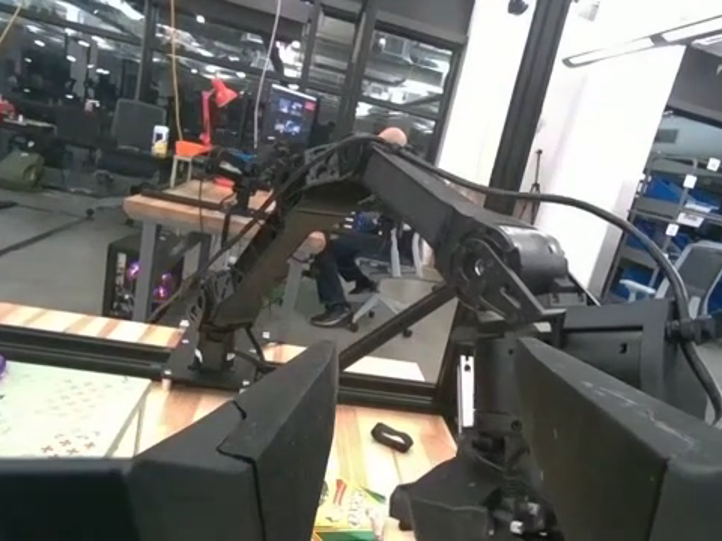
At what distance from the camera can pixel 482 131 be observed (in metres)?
4.509

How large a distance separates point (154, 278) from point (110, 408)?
1777mm

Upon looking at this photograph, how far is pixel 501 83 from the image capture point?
441.9 cm

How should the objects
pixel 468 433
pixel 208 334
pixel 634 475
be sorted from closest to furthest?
1. pixel 634 475
2. pixel 468 433
3. pixel 208 334

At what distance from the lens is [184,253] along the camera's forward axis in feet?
8.495

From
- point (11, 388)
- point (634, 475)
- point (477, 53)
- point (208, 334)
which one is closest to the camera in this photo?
point (634, 475)

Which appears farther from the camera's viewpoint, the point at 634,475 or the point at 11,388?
the point at 11,388

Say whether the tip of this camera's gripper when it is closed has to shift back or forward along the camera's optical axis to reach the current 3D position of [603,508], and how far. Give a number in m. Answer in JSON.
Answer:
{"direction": "back", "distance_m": 0.039}

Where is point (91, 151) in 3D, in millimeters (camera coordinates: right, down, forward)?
(-2159, -960, 4012)

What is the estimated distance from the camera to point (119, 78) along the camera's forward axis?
13.159 ft

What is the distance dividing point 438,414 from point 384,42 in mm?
4349

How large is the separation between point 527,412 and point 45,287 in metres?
3.311

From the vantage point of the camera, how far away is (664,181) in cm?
441.3

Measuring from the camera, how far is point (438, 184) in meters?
0.394

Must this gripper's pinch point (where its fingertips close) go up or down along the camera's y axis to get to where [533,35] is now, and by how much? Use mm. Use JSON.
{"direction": "up", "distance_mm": 344}

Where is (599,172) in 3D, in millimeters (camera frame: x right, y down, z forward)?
(2109, -872, 4190)

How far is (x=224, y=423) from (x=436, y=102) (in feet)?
15.747

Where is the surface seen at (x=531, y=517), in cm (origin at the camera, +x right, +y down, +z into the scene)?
(9.4, 13.7, 26.1)

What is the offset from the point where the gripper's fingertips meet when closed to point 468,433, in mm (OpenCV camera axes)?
(53, 85, 200)

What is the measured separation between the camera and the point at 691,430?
2.47 inches

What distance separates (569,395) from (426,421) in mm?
703

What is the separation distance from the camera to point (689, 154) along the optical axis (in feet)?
14.285

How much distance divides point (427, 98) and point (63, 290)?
3338mm

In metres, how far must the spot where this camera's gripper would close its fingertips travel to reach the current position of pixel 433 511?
0.184

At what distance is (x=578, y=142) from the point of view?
4.253m

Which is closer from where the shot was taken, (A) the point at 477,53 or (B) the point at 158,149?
(B) the point at 158,149

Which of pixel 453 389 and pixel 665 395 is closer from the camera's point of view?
pixel 665 395
